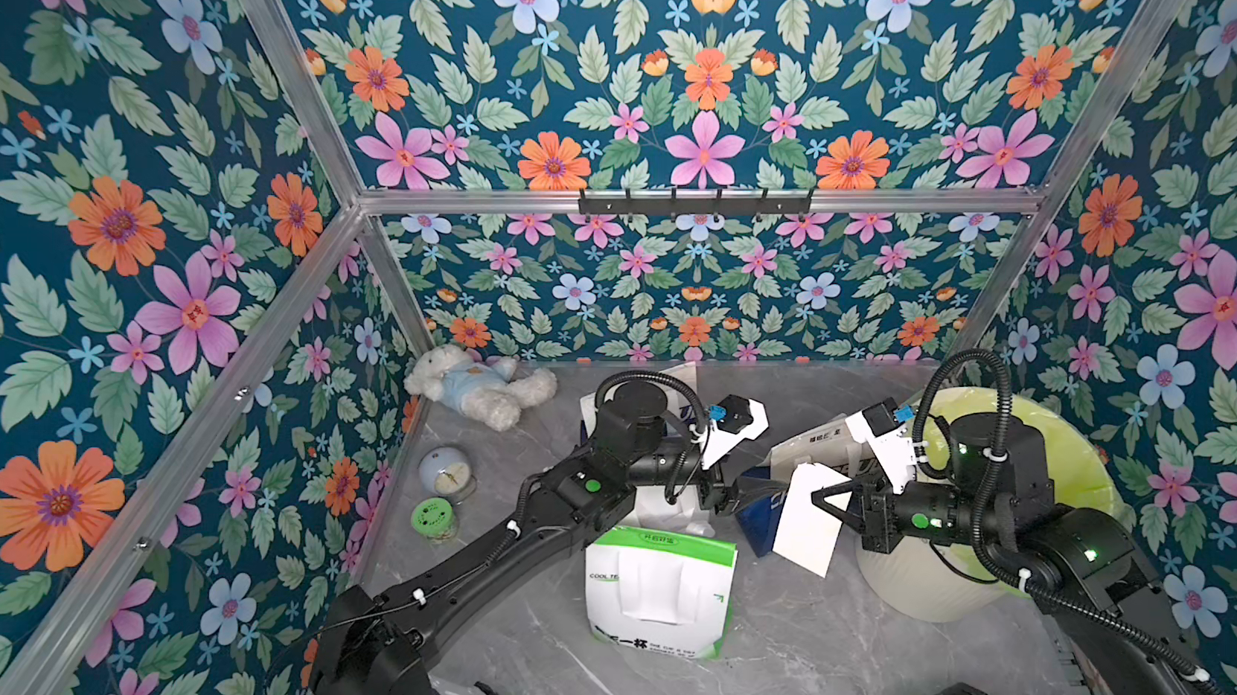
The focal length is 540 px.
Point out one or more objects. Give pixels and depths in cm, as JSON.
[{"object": "white blue plush bear", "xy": [482, 390], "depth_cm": 106.8}]
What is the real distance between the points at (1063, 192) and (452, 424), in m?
1.19
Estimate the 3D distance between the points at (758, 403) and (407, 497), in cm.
75.0
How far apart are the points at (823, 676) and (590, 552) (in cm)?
41.3
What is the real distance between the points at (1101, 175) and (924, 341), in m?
0.44
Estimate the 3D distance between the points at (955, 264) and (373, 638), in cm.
113.2
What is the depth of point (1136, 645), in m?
0.40
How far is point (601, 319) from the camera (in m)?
1.18
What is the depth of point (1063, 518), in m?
0.45
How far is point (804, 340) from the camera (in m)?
1.22
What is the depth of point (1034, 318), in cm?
101.0
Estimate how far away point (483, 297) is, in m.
1.13
